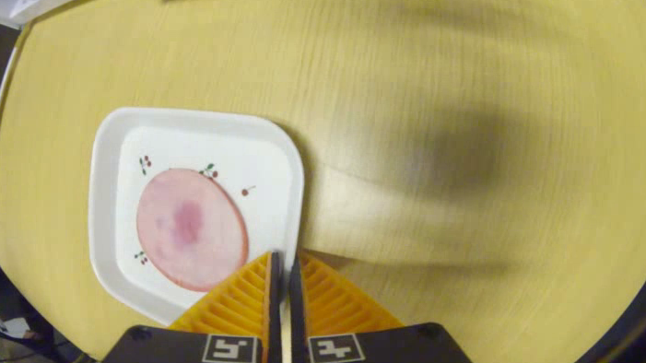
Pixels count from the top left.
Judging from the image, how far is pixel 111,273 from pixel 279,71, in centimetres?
Somewhere around 20.7 centimetres.
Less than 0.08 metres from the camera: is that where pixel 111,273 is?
no
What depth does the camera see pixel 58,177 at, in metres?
I'd estimate 0.199 metres.
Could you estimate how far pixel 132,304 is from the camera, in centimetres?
That's 16.1 centimetres.
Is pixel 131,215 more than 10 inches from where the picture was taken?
no
